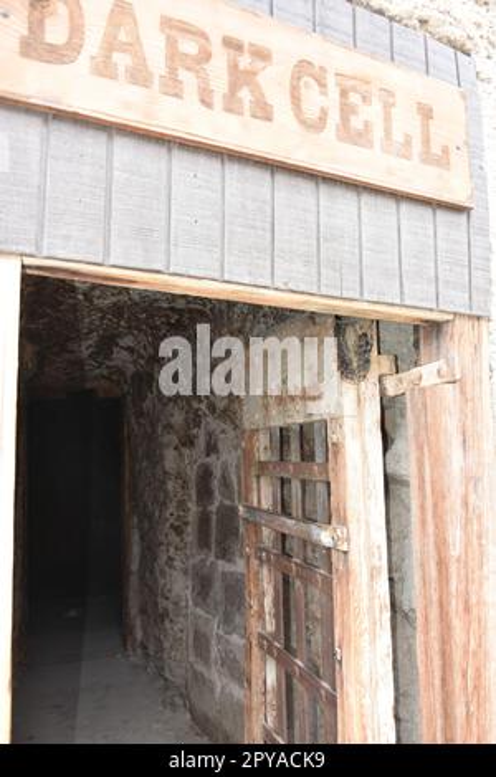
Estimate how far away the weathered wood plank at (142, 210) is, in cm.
103.6
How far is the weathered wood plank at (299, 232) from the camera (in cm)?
118.7
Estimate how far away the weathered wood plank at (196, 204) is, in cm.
108.8
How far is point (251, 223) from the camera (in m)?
1.14
